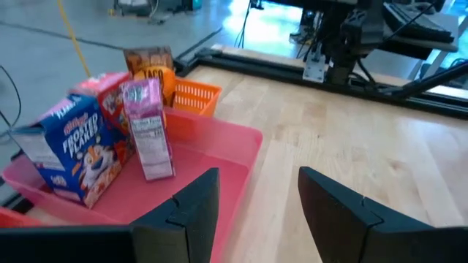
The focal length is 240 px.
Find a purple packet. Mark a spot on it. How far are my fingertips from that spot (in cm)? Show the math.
Where the fingertips would meet: at (257, 175), depth ≈ 11.0 cm
Purple packet: at (149, 131), depth ≈ 26.8 cm
Forward = object depth - fingertip depth = 26.8 - 11.0 = 15.8 cm
Right of the fingertips ≈ -10.8 cm
Down from the fingertips ≈ -2.1 cm
Straight-line distance = √(forward² + right² + down²) = √(15.8² + (-10.8)² + (-2.1)²) = 19.3 cm
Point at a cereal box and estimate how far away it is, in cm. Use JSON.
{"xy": [74, 149], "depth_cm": 24.9}
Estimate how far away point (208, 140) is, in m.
0.372
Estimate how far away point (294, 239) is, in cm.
28.1
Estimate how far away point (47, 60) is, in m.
2.454
